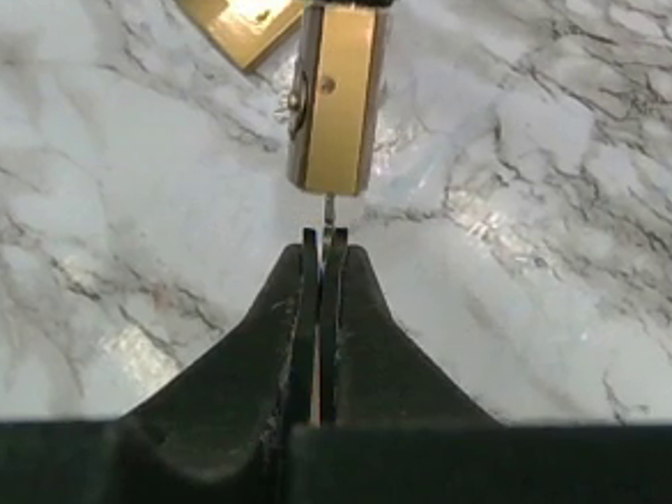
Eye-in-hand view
How far back from the lens is pixel [12, 309]?
Around 409 millimetres.
Find the distance between pixel [10, 28] and the camera.
Around 435 millimetres.
Which is the closer of the two, pixel [314, 291] or pixel [224, 245]?
Pixel [314, 291].
How far would I have to move to get from pixel [314, 291] to pixel [169, 65] in a straight line?
Around 313 millimetres.
